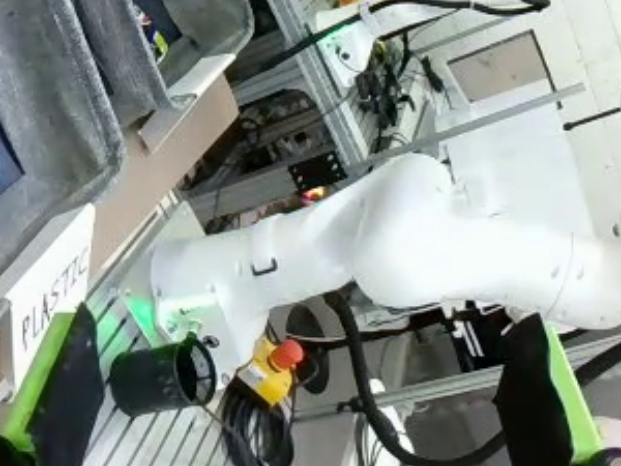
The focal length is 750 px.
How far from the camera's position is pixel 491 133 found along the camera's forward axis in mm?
1946

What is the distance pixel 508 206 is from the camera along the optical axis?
2.01 meters

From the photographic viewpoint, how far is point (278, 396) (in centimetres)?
107.3

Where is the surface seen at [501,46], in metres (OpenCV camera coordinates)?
(0.709, -0.667, 2.627)

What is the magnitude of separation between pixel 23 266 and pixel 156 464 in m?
0.49

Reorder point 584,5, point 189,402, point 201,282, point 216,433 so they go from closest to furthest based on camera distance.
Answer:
point 189,402
point 201,282
point 216,433
point 584,5

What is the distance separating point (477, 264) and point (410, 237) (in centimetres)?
7.9

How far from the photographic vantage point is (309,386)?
130.2 cm

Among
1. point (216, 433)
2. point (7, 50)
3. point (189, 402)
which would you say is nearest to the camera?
point (7, 50)

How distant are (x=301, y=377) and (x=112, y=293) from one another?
42.0cm

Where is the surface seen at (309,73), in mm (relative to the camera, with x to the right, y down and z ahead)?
(0, -395, 1835)

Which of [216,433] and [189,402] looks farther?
[216,433]

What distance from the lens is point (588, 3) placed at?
3317 mm

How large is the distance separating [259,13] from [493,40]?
42.57 inches

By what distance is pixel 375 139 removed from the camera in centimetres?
202.6

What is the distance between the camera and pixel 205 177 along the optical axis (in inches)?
89.08

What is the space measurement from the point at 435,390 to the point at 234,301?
1.314ft

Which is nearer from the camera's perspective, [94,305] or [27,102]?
[27,102]

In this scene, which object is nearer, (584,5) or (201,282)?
(201,282)

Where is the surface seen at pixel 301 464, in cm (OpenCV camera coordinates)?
(-1.1, 37.6, 117.8)

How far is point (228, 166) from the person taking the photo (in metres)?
2.25

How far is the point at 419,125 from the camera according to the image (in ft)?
7.57

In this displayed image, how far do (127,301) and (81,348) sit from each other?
2.653 feet
